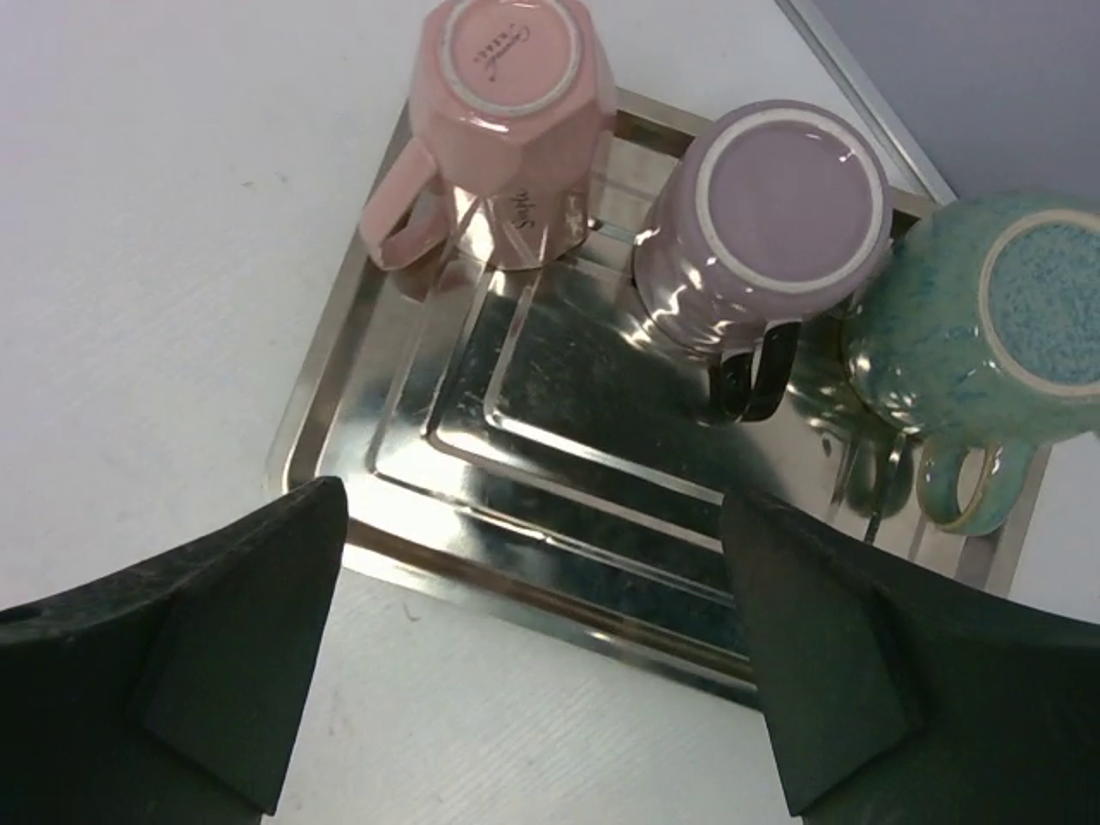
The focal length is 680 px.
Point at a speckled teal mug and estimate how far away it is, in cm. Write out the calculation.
Location: (971, 342)
Edge pixels: (971, 201), (971, 533)
Apparent size = 533 - 201 = 332 px
Physical size ≈ 13.4 cm
Depth = focal length * physical size / apparent size = 680 * 13.4 / 332 = 27.4 cm
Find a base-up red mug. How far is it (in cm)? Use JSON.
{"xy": [513, 86], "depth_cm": 22.5}
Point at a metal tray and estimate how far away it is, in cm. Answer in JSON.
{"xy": [521, 442], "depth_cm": 32.7}
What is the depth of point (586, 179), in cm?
26.4
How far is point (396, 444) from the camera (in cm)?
32.4
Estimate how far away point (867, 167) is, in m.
0.251
